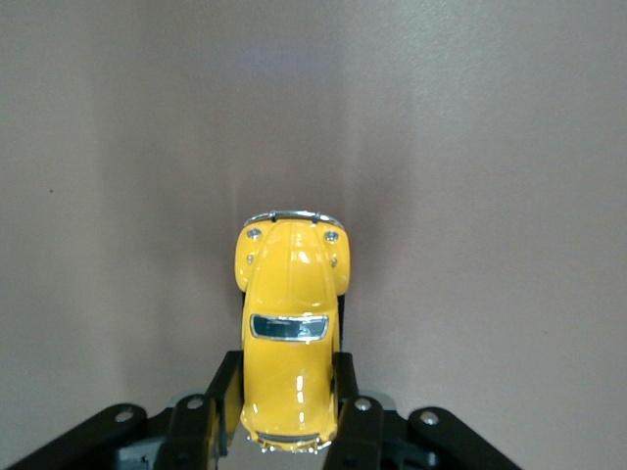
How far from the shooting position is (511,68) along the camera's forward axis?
6.04 inches

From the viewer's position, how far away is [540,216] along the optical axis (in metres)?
0.164

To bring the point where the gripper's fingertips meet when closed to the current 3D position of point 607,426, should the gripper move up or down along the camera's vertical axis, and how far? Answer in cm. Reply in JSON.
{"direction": "down", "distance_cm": 3.1}

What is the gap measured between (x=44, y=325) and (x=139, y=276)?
5.8cm

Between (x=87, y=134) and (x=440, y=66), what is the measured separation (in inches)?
6.15

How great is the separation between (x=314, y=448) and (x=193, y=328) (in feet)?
0.257

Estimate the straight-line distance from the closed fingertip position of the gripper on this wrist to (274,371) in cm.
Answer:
2.3

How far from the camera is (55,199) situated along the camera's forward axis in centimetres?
17.5

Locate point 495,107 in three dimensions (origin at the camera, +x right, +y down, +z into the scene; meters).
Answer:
(0.075, -0.054, 0.157)

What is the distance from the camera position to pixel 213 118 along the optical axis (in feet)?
0.539

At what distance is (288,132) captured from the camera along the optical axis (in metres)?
0.164

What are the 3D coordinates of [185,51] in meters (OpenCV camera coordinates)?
(-0.055, -0.079, 0.160)

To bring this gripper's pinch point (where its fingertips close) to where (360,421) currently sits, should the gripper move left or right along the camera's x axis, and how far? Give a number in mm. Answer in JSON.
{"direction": "right", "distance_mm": 23}

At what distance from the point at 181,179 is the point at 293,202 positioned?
0.168ft

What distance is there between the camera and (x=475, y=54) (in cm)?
15.3

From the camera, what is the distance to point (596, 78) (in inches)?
5.99

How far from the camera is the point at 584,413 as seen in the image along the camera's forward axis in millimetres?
180

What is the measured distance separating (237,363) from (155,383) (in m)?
0.071

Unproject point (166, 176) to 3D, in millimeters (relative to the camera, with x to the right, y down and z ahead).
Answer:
(-68, -27, 170)

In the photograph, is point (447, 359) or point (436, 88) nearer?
point (436, 88)

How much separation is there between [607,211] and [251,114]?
159mm

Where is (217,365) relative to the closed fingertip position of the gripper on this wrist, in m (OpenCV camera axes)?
(-0.038, 0.004, 0.023)

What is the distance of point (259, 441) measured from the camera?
15.1 centimetres

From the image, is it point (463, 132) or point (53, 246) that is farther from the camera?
point (53, 246)
